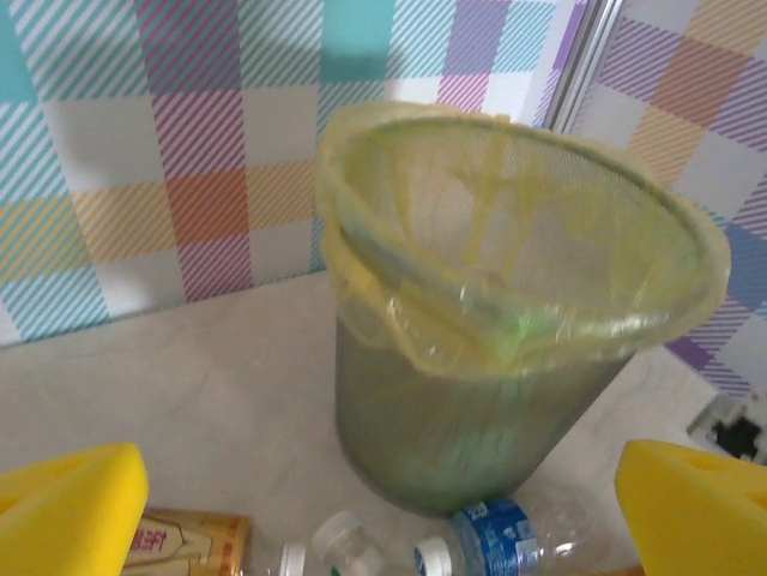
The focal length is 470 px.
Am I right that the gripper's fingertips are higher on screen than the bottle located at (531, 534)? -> Yes.
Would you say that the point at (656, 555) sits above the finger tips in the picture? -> No.
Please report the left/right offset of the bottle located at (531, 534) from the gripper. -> Right: 12.1 centimeters.
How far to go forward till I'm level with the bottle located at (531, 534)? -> 17.7 centimeters.
